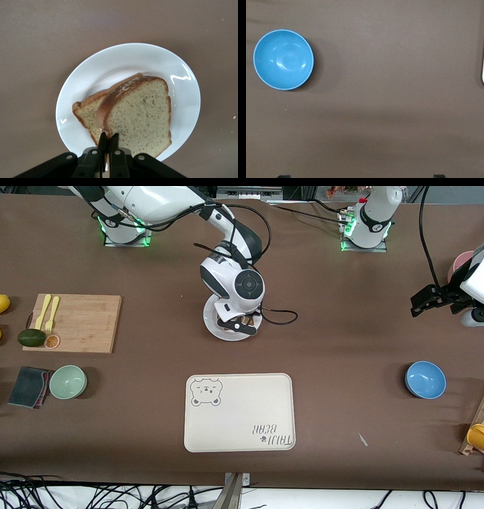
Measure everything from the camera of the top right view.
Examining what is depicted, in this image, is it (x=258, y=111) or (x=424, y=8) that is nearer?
(x=424, y=8)

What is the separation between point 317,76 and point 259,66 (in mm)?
131

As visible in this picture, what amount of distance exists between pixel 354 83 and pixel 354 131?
4.71 inches

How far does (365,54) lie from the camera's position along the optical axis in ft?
1.912

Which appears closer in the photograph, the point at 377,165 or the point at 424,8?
the point at 424,8

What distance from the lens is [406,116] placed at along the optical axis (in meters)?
0.592

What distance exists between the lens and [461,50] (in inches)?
22.36

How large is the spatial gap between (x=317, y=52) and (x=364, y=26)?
0.129m

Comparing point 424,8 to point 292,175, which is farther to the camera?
point 292,175

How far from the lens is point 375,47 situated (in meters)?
0.579

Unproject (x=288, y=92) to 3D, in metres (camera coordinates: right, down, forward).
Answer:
(-0.188, 0.008, 0.603)

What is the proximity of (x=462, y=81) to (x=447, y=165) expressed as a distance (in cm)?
21.7

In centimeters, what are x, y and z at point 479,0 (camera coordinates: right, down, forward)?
(27.2, -21.0, 55.4)

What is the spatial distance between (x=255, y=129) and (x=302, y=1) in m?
0.337

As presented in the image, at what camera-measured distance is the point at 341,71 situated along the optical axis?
590 mm

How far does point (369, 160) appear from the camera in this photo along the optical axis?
1.997 ft

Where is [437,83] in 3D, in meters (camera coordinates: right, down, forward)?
(0.177, -0.014, 0.580)

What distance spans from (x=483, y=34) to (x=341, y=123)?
1.336 feet

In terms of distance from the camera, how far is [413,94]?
586mm

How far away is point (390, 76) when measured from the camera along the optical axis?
0.585 metres

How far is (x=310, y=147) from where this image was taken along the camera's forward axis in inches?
24.16
